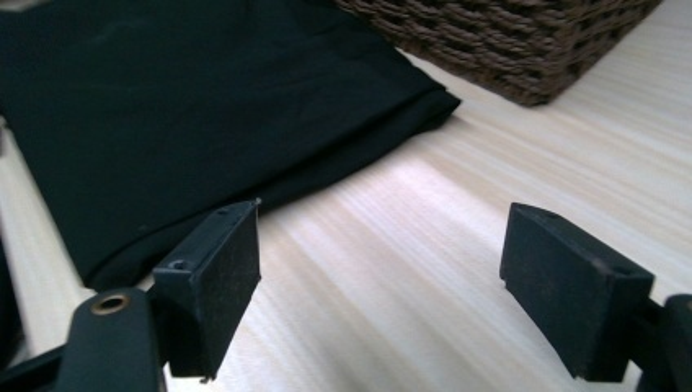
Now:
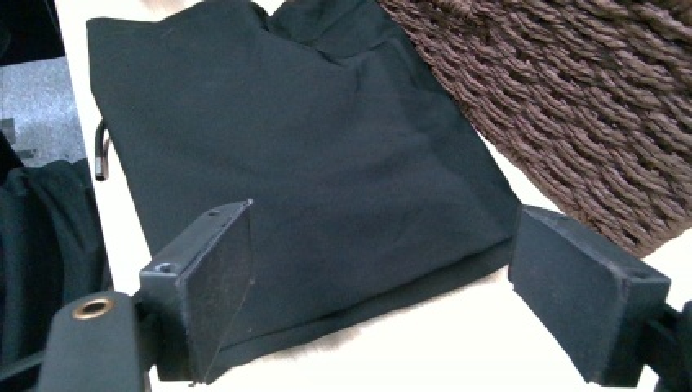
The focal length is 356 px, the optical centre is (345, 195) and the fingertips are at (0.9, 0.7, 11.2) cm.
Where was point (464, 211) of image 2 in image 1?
[365, 84]
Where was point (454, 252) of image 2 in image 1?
[359, 117]
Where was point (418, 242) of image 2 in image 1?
[320, 116]
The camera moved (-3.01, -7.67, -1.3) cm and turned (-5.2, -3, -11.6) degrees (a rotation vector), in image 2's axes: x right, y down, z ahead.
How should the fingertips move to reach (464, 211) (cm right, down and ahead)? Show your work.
Same point in image 1: (365, 84)
Lens distortion: small
Without the rotation = (365, 84) rotated by (5.2, 3, 11.6) degrees = (411, 55)
Disparity in y = 55 - 211 = -156 px
Pixels from centre = 55 - 195 = -140 px
Depth = (focal length × move down - pixels from centre × move ahead) / disparity = (356 × (-7.67) - (-140) × (-1.3)) / (-156) = (-2730.52 - 182) / (-156) = -2912.52 / (-156) = 18.7 cm
Right of the camera = (x - centre x) × depth / focal length = (464 - 345) × 18.7 / 356 = 6.3 cm
Down from the camera = (y - centre y) × depth / focal length = (211 - 195) × 18.7 / 356 = 0.8 cm
Offset = (right, down, depth) - fingertips = (6.3, 0.8, 18.7) - (0.9, 0.7, 11.2) = (5.4, 0.1, 7.5) cm
Between the fingers? no
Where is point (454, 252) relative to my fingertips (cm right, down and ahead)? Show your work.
Same point in image 1: (359, 117)
Lens distortion: small
Without the rotation = (359, 117) rotated by (5.2, 3, 11.6) degrees = (397, 89)
Disparity in y = 89 - 252 = -163 px
Pixels from centre = 89 - 195 = -106 px
Depth = (focal length × move down - pixels from centre × move ahead) / disparity = (356 × (-7.67) - (-106) × (-1.3)) / (-163) = (-2730.52 - 137.8) / (-163) = -2868.32 / (-163) = 17.6 cm
Right of the camera = (x - centre x) × depth / focal length = (454 - 345) × 17.6 / 356 = 5.4 cm
Down from the camera = (y - centre y) × depth / focal length = (252 - 195) × 17.6 / 356 = 2.8 cm
Offset = (right, down, depth) - fingertips = (5.4, 2.8, 17.6) - (0.9, 0.7, 11.2) = (4.5, 2.1, 6.4) cm
Between the fingers? no
